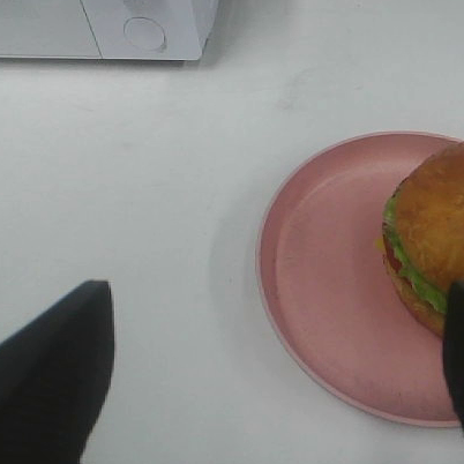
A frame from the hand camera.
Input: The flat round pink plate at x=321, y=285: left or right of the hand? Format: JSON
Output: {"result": "right"}
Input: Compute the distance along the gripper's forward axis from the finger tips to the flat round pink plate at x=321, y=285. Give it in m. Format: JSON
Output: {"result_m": 0.238}
